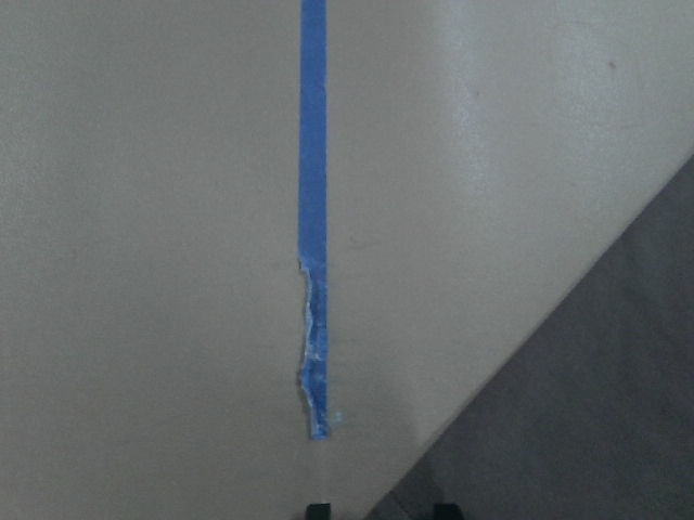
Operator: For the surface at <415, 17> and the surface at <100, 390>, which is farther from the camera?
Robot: the surface at <415, 17>
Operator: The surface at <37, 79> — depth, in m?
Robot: 0.185m
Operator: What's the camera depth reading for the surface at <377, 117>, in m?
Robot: 0.192m
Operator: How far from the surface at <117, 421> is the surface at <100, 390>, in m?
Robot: 0.012m
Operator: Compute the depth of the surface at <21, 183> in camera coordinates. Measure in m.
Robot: 0.175m
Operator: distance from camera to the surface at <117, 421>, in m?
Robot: 0.158m
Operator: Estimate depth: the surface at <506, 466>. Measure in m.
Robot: 0.163m
